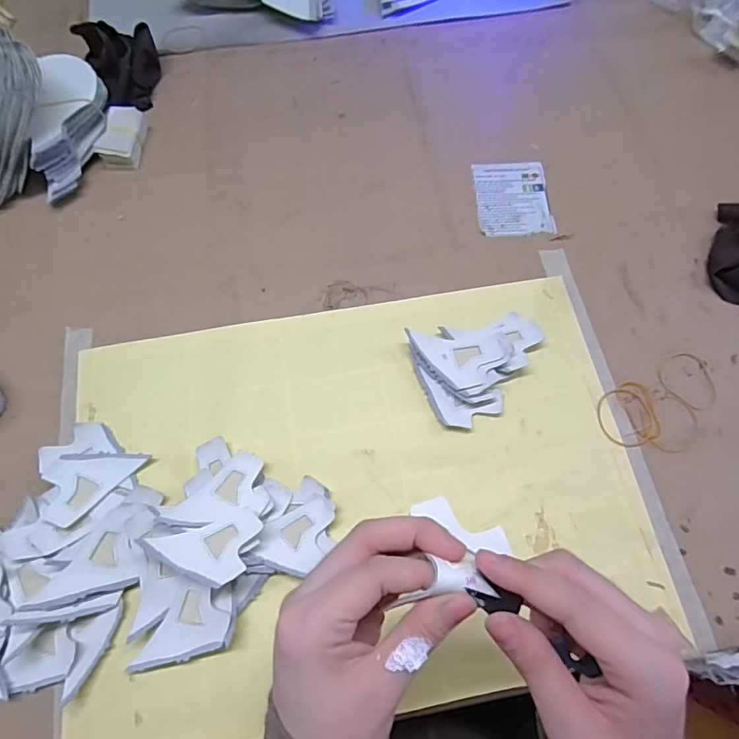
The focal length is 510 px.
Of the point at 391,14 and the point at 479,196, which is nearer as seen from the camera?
the point at 479,196

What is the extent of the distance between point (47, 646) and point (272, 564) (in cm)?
16.6

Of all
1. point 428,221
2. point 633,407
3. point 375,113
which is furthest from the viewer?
point 375,113

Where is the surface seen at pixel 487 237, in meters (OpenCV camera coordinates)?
(0.114, -0.128, 0.489)

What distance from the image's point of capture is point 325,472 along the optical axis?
40.5 cm

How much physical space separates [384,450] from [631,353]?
23.2 centimetres

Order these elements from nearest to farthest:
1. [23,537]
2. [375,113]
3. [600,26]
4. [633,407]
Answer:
[23,537], [633,407], [375,113], [600,26]

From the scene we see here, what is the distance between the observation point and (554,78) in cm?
57.1

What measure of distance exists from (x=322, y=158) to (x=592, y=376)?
1.112ft

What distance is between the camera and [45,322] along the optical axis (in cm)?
45.1

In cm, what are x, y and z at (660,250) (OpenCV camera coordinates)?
(27.4, -11.2, 47.8)

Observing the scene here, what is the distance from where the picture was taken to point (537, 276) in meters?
0.47

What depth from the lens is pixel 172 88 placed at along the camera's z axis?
55.2 centimetres

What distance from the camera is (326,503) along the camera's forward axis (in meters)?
0.39

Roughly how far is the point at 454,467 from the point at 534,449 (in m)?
0.07

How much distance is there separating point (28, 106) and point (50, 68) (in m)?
0.08

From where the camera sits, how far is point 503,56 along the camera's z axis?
58.4 centimetres

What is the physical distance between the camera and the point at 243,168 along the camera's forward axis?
1.695ft

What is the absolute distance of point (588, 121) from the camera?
541 mm

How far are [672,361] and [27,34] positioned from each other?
75.7 centimetres

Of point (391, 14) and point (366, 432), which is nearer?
point (366, 432)

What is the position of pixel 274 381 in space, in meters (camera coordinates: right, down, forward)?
(-0.082, 0.010, 0.436)

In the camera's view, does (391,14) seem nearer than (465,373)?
No
